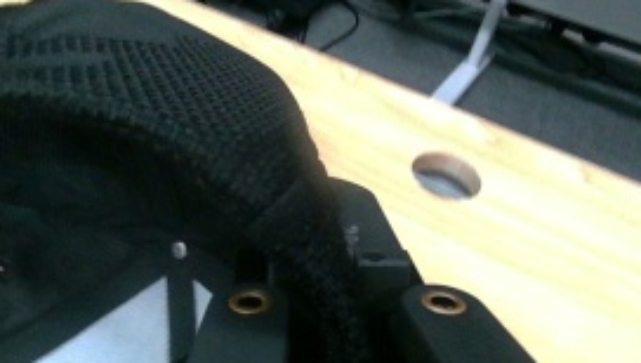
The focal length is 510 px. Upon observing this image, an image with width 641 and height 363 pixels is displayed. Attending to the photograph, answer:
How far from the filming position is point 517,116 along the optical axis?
159.6cm

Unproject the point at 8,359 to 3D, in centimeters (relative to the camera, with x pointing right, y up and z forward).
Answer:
(-13.6, -7.7, 20.5)

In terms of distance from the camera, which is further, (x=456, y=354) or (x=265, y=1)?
(x=265, y=1)

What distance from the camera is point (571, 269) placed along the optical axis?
327mm

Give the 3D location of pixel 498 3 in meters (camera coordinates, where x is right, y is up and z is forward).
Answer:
(0.504, 0.510, 1.551)

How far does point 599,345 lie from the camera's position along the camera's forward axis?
0.290 meters

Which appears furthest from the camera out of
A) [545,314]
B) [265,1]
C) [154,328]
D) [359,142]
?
[265,1]

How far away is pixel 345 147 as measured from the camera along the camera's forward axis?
38.0cm

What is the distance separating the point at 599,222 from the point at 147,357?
30.5 centimetres

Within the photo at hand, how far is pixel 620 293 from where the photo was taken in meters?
0.320

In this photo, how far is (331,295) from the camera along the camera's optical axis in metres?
0.075

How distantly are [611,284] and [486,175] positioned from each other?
104 millimetres

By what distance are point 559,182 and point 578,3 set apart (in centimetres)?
131.0

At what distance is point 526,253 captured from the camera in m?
0.332

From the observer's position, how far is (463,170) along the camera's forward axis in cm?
38.1

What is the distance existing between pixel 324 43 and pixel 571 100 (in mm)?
803

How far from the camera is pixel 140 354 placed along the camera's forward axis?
0.222 meters

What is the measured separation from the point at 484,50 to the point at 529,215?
4.693 feet

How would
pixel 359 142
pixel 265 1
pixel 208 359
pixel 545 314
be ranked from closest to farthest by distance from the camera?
pixel 208 359
pixel 545 314
pixel 359 142
pixel 265 1

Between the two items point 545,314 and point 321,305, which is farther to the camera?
point 545,314

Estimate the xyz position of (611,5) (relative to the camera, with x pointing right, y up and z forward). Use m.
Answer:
(0.763, 0.463, 1.458)

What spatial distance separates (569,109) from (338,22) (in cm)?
80.6
